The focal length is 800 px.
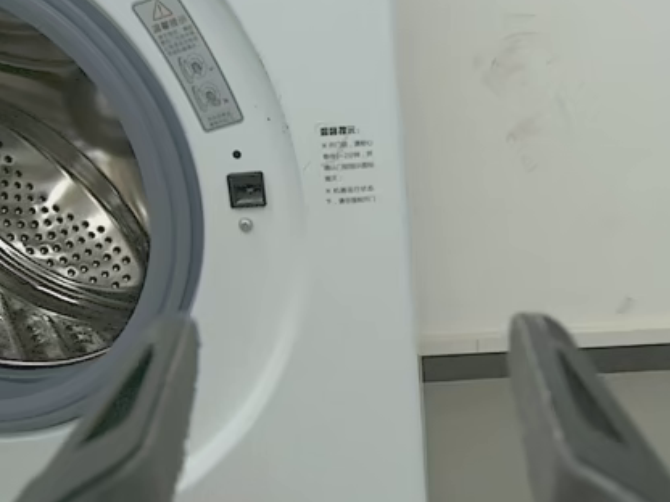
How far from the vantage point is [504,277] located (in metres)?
1.128

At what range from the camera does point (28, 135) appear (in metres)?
0.894

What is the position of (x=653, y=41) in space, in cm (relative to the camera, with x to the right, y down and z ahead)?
(39.9, -26.6, 101.3)

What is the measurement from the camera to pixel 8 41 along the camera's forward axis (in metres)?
0.849

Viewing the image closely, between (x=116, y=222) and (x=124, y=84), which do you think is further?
(x=116, y=222)

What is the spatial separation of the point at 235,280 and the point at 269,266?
1.00 inches

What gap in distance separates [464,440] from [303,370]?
596 mm

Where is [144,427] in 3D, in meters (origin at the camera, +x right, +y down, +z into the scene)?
(-0.022, 0.020, 0.091)

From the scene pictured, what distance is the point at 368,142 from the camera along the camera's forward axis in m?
0.459

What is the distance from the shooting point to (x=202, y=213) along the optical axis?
1.661 feet

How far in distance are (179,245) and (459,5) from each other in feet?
2.102

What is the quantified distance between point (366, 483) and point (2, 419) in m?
0.267

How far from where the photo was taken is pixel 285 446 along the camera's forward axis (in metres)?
0.540

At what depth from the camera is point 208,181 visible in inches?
19.50

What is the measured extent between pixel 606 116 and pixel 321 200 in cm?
69.3

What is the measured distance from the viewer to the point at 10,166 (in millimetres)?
906

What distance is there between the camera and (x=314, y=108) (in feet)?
1.491

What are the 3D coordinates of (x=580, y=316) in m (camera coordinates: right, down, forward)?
(0.348, 0.092, 1.133)

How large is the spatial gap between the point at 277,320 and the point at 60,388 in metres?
0.167
